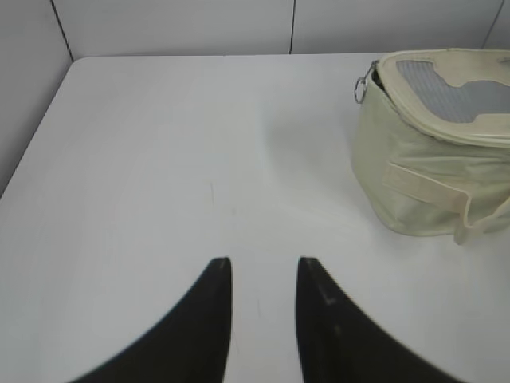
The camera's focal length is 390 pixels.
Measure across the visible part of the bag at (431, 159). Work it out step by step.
Physical span ~ 17.9 cm
Edge pixels: (431, 51), (431, 234)
Apparent span = 234 - 51 = 183 px
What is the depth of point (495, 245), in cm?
40.6
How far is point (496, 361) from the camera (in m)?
0.328
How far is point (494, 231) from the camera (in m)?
0.416
